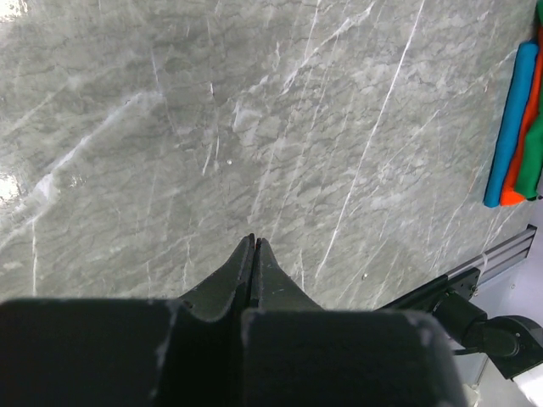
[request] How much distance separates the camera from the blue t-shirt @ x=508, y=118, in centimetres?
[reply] Around 42.2 centimetres
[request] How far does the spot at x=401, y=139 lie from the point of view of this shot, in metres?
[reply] Around 0.346 metres
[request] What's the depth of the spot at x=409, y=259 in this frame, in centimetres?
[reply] Around 44.8 centimetres
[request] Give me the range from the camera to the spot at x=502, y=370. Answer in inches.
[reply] Around 16.7 inches
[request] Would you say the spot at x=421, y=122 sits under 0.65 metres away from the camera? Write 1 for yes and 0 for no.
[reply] 1
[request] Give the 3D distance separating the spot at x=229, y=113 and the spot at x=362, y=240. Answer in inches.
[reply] Around 8.7 inches
